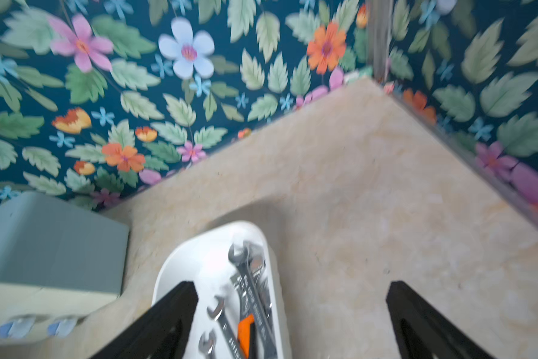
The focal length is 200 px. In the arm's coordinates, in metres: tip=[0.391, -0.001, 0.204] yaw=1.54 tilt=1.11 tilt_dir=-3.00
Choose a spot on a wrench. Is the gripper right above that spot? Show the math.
Wrench: pixel (249, 283)
Where the gripper would land: (334, 318)
Offset right in the picture ≈ -0.110 m
Offset up in the picture ≈ 0.040 m
Picture right, in the arm's axes = (cos(yaw), sin(yaw)) = (cos(1.54), sin(1.54)) = (0.031, 1.000)
Picture up, in the arm's axes = (-sin(yaw), cos(yaw)) = (-1.000, 0.031)
Move = offset right × picture right + offset up × picture up = -0.110 × (0.031, 1.000) + 0.040 × (-1.000, 0.031) = (-0.043, -0.109) m
Target = tip + move = (0.391, -0.001) + (-0.043, -0.109) = (0.348, -0.110) m
Length of the move = √((-0.043)² + (-0.109)²) = 0.117 m
Lined up (within 0.02 m)? 0.117 ≥ 0.02, so no
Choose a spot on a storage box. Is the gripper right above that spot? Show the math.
Storage box: pixel (188, 260)
Where the gripper would land: (334, 318)
Offset right in the picture ≈ -0.198 m
Offset up in the picture ≈ 0.069 m
Picture right, in the arm's axes = (cos(yaw), sin(yaw)) = (cos(1.54), sin(1.54)) = (0.031, 1.000)
Picture up, in the arm's axes = (-sin(yaw), cos(yaw)) = (-1.000, 0.031)
Move = offset right × picture right + offset up × picture up = -0.198 × (0.031, 1.000) + 0.069 × (-1.000, 0.031) = (-0.075, -0.196) m
Target = tip + move = (0.391, -0.001) + (-0.075, -0.196) = (0.316, -0.197) m
Length of the move = √((-0.075)² + (-0.196)²) = 0.210 m
Lined up (within 0.02 m)? 0.210 ≥ 0.02, so no
